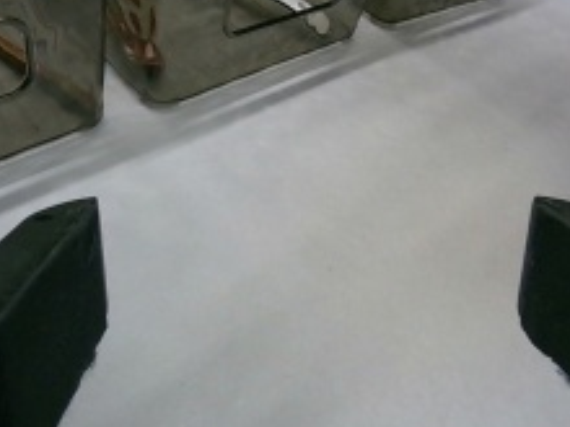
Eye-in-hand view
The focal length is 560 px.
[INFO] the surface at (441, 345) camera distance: 8.3 in
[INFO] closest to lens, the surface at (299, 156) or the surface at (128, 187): the surface at (128, 187)
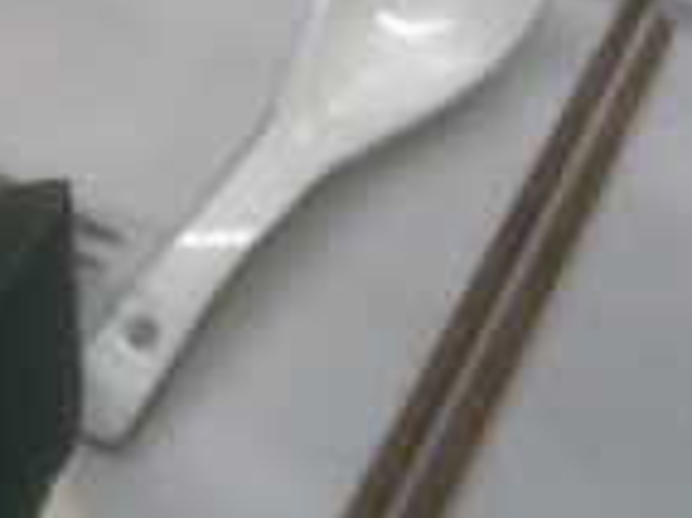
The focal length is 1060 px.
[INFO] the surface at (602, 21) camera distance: 8.8 in
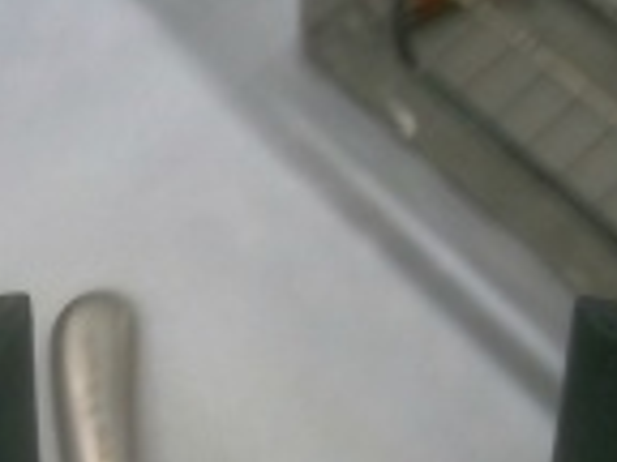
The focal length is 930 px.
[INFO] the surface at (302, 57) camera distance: 9.1 in
